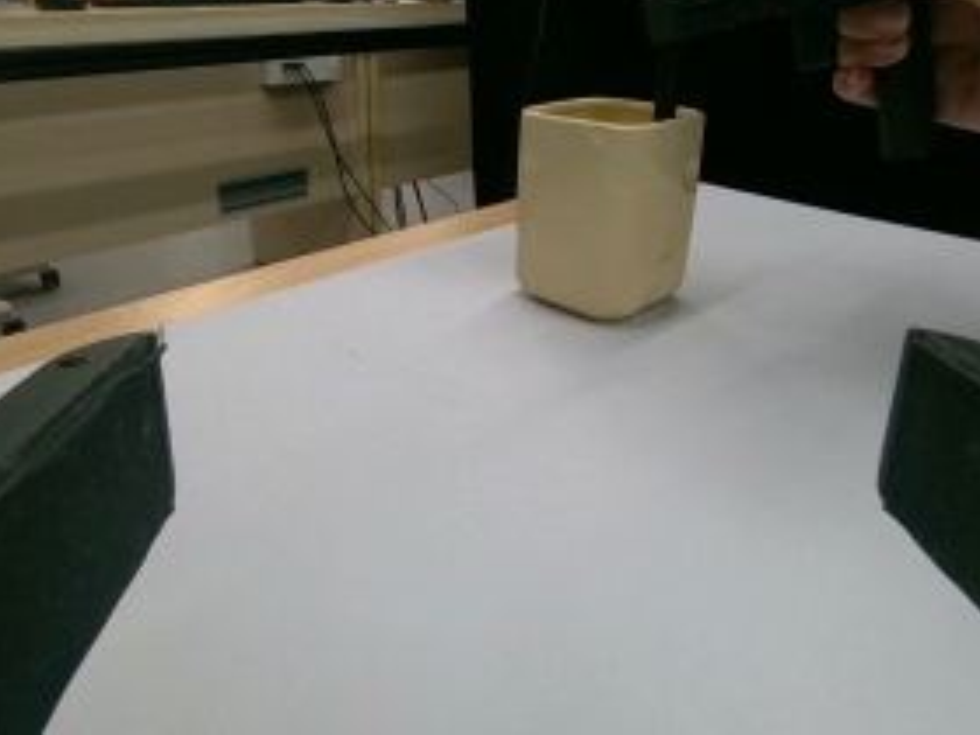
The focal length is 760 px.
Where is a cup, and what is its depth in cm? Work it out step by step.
Location: (607, 162)
Edge pixels: (518, 200), (692, 217)
Size in pixels = √((692 - 518)² + (217 - 200)²) = 175 px
Actual size ≈ 9.6 cm
Distance = focal length · actual size / size in pixels = 760 · 9.6 / 175 = 41.7 cm
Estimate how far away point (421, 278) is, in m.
0.489
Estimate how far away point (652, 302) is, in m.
0.437
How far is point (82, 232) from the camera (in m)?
1.402
